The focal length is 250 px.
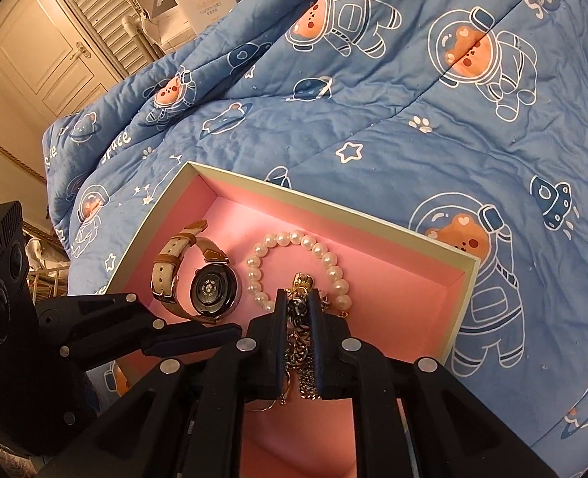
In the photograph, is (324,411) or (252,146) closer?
(324,411)

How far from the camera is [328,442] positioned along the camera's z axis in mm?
109

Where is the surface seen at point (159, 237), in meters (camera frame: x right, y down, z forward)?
(-0.105, -0.001, 0.175)

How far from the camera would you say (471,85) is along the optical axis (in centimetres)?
13.5

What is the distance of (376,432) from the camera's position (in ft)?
0.140

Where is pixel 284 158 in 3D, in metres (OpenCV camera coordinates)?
(-0.008, -0.069, 0.206)

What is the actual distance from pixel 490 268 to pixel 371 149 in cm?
12.4

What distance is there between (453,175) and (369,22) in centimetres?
14.6

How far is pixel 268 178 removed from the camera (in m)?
0.203

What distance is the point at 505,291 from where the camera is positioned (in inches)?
4.31

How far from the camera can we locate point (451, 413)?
49mm

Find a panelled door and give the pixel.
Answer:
[45, 51]

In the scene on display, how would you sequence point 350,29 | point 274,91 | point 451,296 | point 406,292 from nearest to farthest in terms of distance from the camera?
1. point 451,296
2. point 406,292
3. point 350,29
4. point 274,91

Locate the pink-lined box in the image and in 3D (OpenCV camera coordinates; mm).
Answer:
(398,229), at (46, -4, 104)

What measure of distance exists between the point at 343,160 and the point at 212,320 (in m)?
0.152

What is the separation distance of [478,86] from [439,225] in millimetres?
126

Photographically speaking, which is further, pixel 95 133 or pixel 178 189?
pixel 95 133

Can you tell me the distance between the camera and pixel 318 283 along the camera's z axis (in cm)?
15.2

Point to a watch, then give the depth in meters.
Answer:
[211, 290], 0.163 meters

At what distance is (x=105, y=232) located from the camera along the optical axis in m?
0.236

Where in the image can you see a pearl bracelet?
(297, 240)
